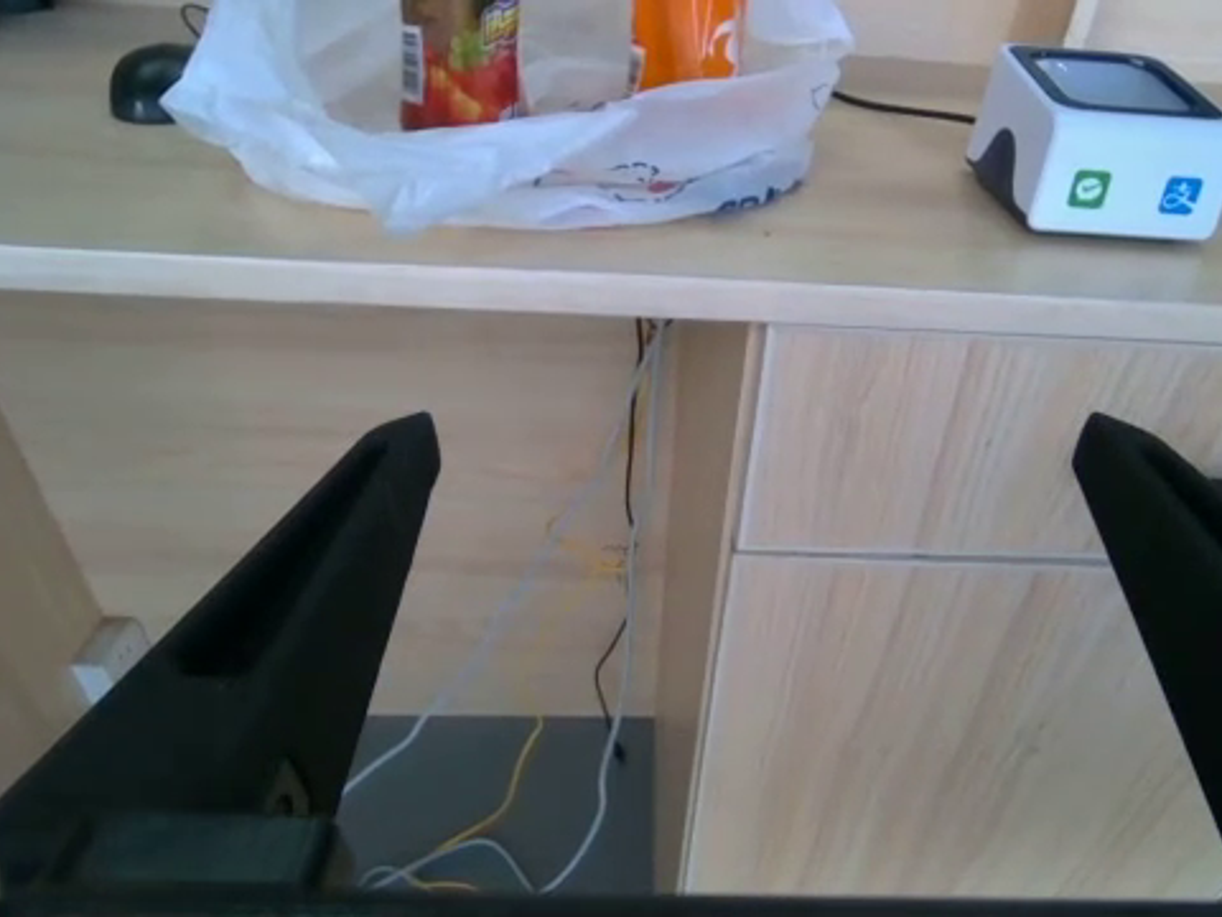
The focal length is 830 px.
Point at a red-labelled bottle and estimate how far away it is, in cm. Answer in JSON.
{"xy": [459, 47], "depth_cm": 37.7}
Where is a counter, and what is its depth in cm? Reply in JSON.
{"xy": [197, 255], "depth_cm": 34.0}
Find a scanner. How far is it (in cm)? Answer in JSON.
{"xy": [1106, 149], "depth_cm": 38.5}
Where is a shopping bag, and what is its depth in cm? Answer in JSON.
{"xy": [525, 149], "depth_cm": 30.6}
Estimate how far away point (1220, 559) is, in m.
0.101
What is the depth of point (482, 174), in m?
0.298
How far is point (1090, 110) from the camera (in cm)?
37.9
